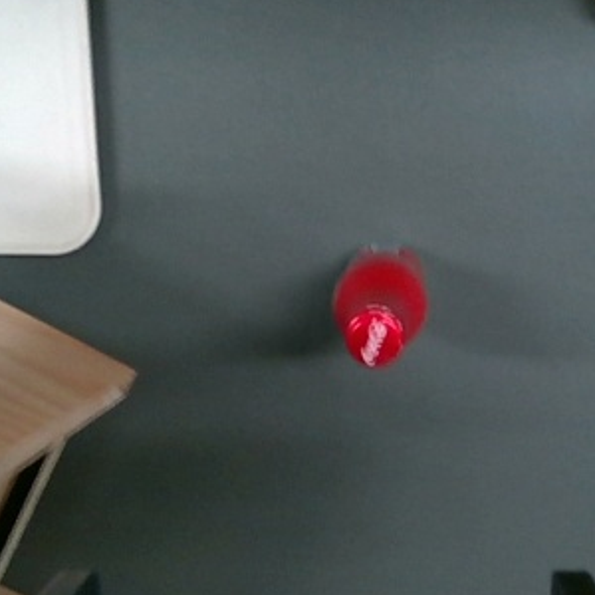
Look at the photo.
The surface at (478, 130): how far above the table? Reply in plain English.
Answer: It's 0.000 meters up.
